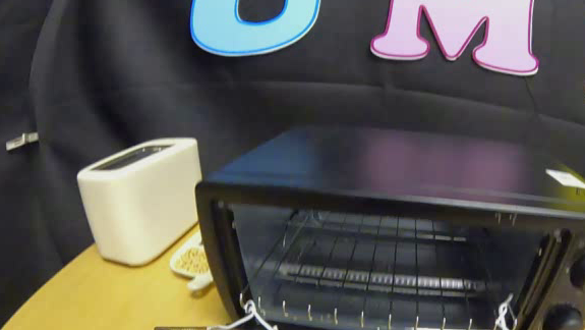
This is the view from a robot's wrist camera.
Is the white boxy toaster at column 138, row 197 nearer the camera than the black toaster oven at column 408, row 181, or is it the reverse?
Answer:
the black toaster oven
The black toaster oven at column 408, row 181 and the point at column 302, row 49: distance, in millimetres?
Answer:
520 millimetres
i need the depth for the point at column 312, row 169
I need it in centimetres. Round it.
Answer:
24 centimetres
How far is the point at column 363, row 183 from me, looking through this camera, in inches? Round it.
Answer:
8 inches
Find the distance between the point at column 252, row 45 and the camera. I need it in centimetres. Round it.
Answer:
66 centimetres
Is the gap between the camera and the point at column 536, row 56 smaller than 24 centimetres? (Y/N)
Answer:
N
